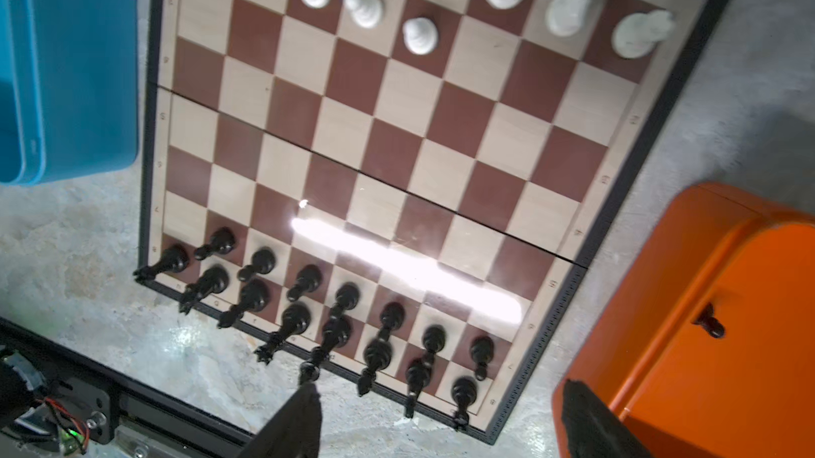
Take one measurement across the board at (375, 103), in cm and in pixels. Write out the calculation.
True size ≈ 28.6 cm
Opposite edges: (152, 0), (614, 214)
Size in pixels = √((614 - 152)² + (214 - 0)²) = 509 px
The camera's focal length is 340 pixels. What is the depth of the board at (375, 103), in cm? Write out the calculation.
Depth = focal length · true size / size in pixels = 340 · 28.6 / 509 = 19.1 cm
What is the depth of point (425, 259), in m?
0.211
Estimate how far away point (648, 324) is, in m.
0.171
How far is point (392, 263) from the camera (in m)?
0.216
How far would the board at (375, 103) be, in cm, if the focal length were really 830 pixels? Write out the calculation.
Depth = focal length · true size / size in pixels = 830 · 28.6 / 509 = 46.6 cm
